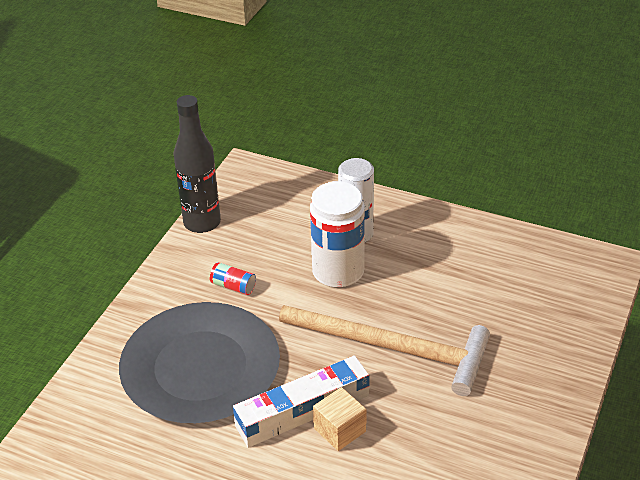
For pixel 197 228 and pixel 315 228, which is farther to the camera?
pixel 197 228

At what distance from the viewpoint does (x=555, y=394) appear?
1.51 metres

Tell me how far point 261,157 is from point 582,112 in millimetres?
1475

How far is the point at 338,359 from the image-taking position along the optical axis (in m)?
1.56

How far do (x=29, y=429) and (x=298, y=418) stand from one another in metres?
0.36

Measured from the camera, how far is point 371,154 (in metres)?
2.99

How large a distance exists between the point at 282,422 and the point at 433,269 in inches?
14.78

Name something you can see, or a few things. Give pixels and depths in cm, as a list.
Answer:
- hammer (401, 343): 155.4 cm
- box (297, 400): 145.5 cm

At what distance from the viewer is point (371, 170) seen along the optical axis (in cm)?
165.9

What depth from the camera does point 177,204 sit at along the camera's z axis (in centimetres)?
285.8

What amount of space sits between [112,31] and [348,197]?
2089mm

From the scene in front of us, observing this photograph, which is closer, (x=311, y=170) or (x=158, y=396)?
(x=158, y=396)

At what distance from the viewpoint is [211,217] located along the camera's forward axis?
175.3cm

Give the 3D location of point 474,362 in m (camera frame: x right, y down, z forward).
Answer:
(0.209, 0.166, 1.521)

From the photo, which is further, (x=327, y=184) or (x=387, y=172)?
(x=387, y=172)

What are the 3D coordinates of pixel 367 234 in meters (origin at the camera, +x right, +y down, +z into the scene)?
(0.073, -0.008, 1.726)

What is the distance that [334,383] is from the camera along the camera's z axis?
1474 millimetres

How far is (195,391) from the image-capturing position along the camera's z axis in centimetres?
152.2
